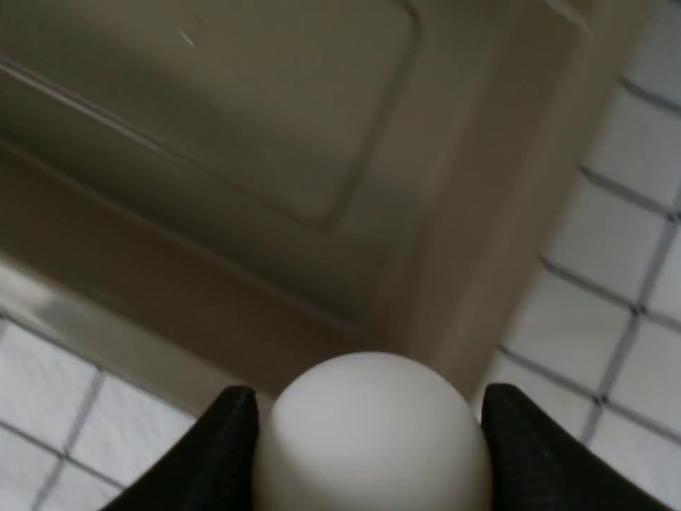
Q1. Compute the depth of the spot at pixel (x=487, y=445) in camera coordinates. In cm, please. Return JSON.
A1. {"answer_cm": 10.5}

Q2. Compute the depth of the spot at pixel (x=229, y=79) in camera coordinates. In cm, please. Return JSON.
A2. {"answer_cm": 26.7}

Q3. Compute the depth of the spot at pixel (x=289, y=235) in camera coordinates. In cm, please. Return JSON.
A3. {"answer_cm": 26.3}

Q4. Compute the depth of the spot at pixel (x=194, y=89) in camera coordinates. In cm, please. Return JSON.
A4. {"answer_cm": 26.8}

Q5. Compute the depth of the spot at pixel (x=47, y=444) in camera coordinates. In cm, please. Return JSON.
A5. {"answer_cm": 26.9}

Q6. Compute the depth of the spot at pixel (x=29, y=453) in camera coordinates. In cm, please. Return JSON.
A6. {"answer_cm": 26.9}

